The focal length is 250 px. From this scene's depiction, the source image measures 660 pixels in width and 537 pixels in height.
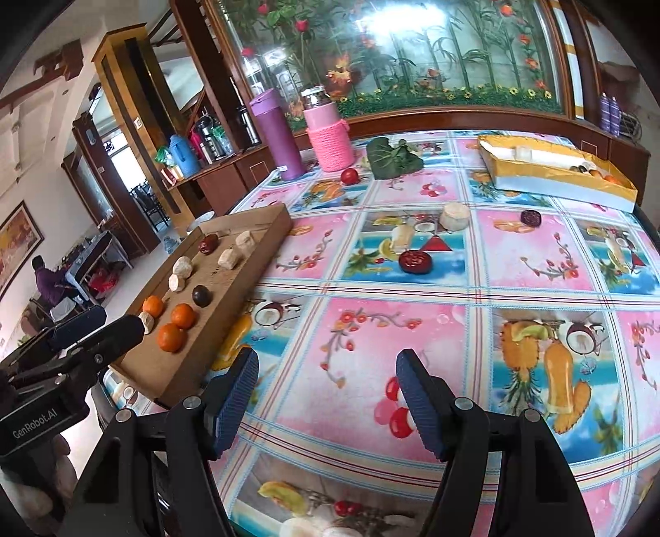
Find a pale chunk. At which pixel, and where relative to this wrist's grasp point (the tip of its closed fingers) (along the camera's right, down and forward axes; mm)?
(454,215), offset (137, -111, 111)

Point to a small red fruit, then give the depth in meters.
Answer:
(349, 177), 0.410 meters

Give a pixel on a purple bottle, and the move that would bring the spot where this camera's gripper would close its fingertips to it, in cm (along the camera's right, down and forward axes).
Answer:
(279,136), offset (-10.4, -36.3, 35.2)

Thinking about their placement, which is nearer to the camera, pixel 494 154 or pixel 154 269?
pixel 494 154

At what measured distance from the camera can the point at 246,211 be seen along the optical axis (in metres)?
0.380

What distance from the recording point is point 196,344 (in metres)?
0.203

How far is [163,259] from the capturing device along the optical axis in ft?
8.562

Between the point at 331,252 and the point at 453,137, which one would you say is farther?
the point at 453,137

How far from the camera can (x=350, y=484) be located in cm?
11.9

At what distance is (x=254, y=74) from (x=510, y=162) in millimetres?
1562

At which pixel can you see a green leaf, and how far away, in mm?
(392, 159), 394 mm

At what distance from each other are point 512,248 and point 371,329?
173 mm

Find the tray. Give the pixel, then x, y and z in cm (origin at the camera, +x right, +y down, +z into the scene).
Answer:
(230, 313), at (-9.9, 3.0, 24.8)

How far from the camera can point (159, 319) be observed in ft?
1.013

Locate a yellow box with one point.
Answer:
(557, 182)

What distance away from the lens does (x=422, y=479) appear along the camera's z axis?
10.8 cm

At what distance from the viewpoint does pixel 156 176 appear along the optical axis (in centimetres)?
176.6

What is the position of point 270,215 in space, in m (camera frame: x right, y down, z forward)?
(-0.084, -0.104, 0.367)

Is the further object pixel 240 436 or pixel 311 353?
pixel 311 353

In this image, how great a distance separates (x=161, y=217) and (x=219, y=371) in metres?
4.689

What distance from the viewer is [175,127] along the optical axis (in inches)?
63.64

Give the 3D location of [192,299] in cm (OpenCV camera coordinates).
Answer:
(-18.2, 2.0, 31.1)

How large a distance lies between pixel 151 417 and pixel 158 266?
315.8 centimetres
